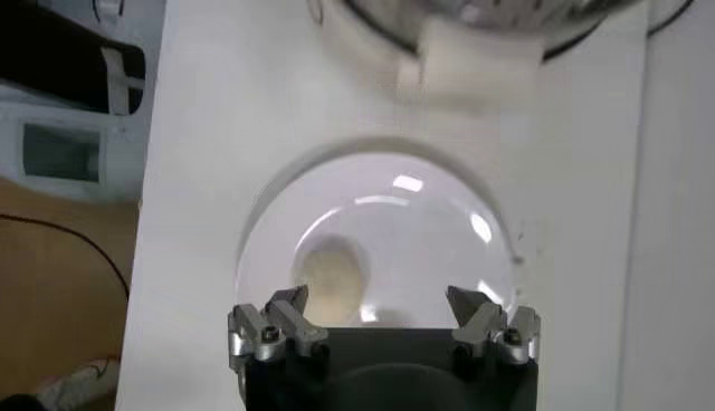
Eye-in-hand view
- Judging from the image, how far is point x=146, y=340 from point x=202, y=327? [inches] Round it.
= 2
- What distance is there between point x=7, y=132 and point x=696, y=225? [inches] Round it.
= 52
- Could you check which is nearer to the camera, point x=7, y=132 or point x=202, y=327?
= point x=202, y=327
